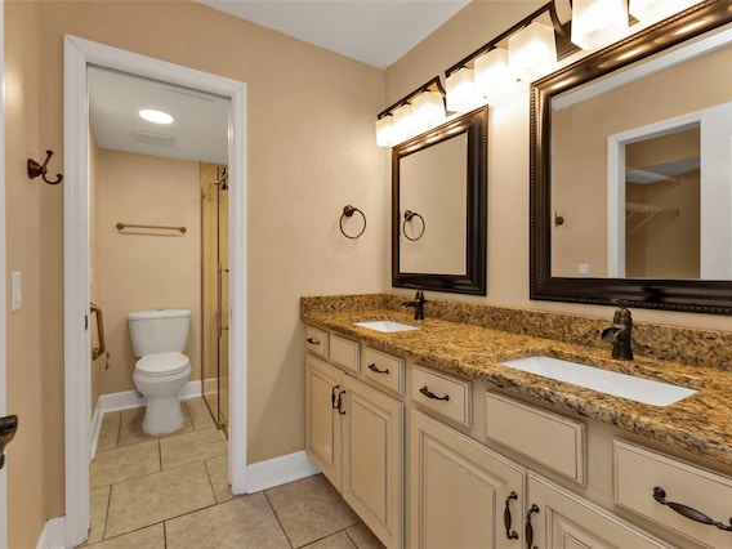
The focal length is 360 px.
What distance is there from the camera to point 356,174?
2.22m

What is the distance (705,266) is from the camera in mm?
1053

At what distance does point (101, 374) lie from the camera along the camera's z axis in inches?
112

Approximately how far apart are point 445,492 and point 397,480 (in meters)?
0.24

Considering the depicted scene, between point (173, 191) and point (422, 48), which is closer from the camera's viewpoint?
point (422, 48)

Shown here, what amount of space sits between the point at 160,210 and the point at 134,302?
2.69 ft

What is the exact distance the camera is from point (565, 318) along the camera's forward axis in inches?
53.2

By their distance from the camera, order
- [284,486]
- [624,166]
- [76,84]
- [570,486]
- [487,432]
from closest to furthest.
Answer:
[570,486] < [487,432] < [624,166] < [76,84] < [284,486]

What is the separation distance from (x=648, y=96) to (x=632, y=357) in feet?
2.69

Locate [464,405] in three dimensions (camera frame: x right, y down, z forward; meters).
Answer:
(0.28, 0.38, 1.04)

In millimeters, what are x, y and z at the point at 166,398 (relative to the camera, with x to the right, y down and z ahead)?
(-1436, 896, 2551)

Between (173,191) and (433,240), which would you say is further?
(173,191)

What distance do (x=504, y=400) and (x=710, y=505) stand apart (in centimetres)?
40

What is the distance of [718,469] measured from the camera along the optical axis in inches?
24.0

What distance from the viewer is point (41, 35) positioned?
4.63 feet

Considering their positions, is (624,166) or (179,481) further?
(179,481)

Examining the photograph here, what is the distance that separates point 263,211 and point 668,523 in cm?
182

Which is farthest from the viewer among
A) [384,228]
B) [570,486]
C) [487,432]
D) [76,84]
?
[384,228]

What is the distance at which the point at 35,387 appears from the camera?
130cm

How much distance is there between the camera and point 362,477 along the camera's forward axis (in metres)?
1.49

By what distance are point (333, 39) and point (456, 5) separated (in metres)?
0.67

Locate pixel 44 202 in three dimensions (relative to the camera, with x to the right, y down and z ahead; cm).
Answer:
(-131, -29, 143)

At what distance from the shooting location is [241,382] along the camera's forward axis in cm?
186
